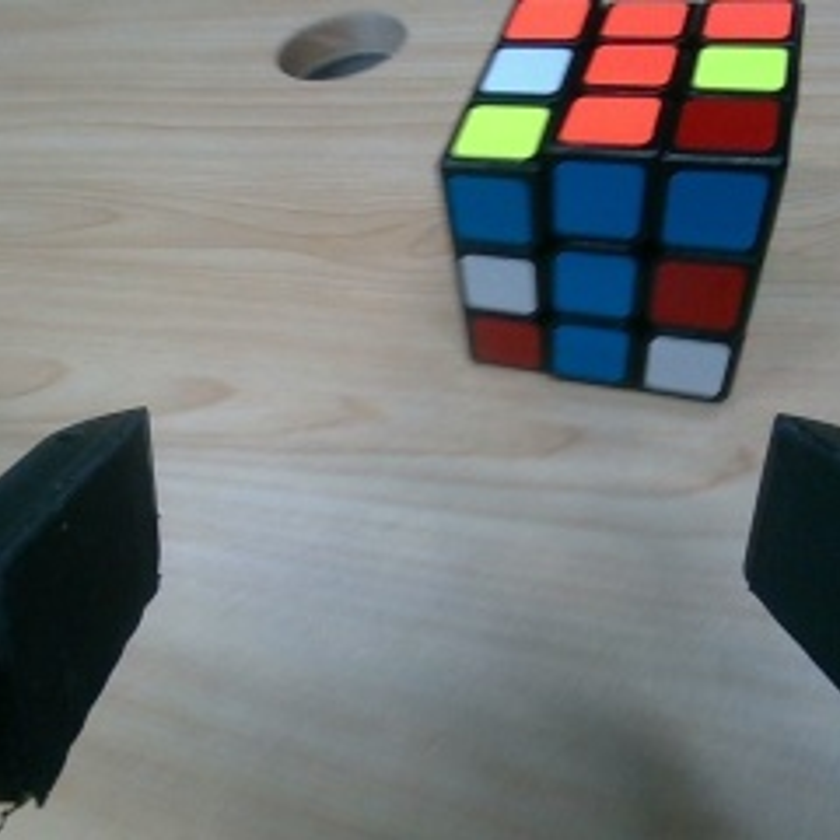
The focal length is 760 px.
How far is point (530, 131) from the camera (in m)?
0.132
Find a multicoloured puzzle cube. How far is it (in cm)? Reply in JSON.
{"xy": [617, 155], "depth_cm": 12.2}
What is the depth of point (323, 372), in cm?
18.4
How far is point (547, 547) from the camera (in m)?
0.146
